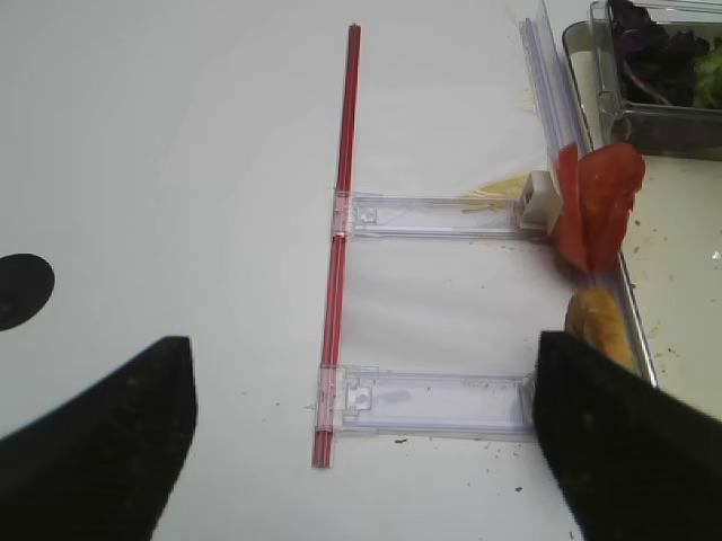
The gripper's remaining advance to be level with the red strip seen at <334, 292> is 20.9 centimeters.
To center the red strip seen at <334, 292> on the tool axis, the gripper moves 1.6 centimeters to the left and 8.4 centimeters down.
